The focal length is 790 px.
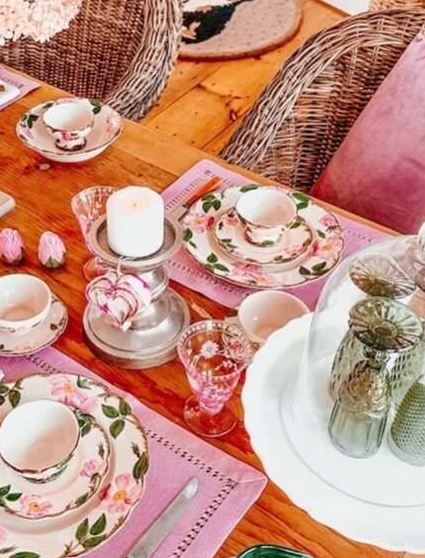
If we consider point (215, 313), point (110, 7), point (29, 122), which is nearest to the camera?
point (215, 313)

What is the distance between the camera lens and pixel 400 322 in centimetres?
81

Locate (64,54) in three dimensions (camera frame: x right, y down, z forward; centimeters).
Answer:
(-37, -56, 191)

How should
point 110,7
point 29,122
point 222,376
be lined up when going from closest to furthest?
point 222,376, point 29,122, point 110,7

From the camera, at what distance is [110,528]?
0.80 metres

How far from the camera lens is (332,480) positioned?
0.81m

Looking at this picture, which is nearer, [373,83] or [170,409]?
[170,409]

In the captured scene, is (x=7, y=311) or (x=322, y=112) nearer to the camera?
(x=7, y=311)

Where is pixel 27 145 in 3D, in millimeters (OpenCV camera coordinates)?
(-318, -230, 1325)

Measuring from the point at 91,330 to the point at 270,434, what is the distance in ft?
0.97

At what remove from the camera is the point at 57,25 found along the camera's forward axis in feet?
3.16

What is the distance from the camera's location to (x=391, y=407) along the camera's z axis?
83cm

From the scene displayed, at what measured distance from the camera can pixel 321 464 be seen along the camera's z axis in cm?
82

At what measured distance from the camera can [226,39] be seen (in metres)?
3.23

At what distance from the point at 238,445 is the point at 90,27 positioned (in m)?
1.26

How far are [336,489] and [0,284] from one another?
20.7 inches

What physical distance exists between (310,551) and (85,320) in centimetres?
41

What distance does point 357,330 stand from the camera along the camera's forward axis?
81cm

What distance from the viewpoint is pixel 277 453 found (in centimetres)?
83

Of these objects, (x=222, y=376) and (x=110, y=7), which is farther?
(x=110, y=7)

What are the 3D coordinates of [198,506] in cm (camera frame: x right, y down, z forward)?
(-2, 25, 86)

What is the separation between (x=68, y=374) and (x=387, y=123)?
79cm

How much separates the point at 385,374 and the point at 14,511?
403 millimetres
